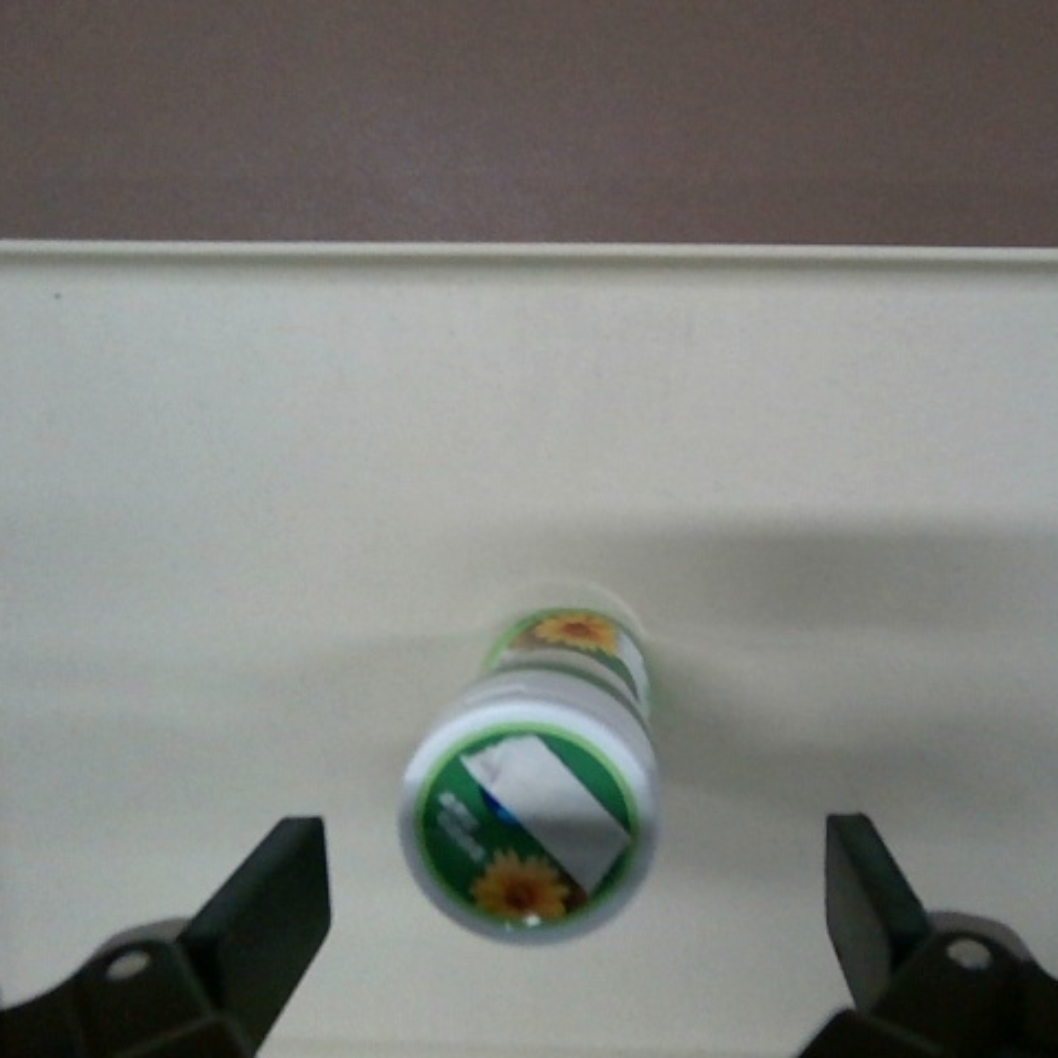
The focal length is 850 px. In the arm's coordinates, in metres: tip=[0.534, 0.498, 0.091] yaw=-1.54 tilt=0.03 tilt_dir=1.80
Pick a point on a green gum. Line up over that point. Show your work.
Green gum: at (532, 821)
Going straight down, the gripper lands at: (580, 821)
Offset right in the picture ~ -0.007 m
Offset up in the picture ~ 0.005 m
Picture right, in the arm's axes = (cos(yaw), sin(yaw)) = (cos(-1.54), sin(-1.54)) = (0.031, -1.000)
Picture up, in the arm's axes = (-sin(yaw), cos(yaw)) = (1.000, 0.031)
Move = offset right * picture right + offset up * picture up = -0.007 * (0.031, -1.000) + 0.005 * (1.000, 0.031) = (0.005, 0.007) m
Goal = tip + move = (0.534, 0.498) + (0.005, 0.007) = (0.539, 0.505) m
Distance to move = sqrt(0.005**2 + 0.007**2) = 0.009 m
Lined up already (within 0.02 m)? 0.009 < 0.02, so yes
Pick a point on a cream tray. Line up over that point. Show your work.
Cream tray: at (911, 441)
Going straight down, the gripper lands at: (580, 821)
Offset right in the picture ~ 0.088 m
Offset up in the picture ~ 0.064 m
Picture right, in the arm's axes = (cos(yaw), sin(yaw)) = (cos(-1.54), sin(-1.54)) = (0.031, -1.000)
Picture up, in the arm's axes = (-sin(yaw), cos(yaw)) = (1.000, 0.031)
Move = offset right * picture right + offset up * picture up = 0.088 * (0.031, -1.000) + 0.064 * (1.000, 0.031) = (0.067, -0.086) m
Goal = tip + move = (0.534, 0.498) + (0.067, -0.086) = (0.601, 0.412) m
Distance to move = sqrt(0.067**2 + (-0.086)**2) = 0.109 m
Lined up already (within 0.02 m)? 0.109 >= 0.02, so no
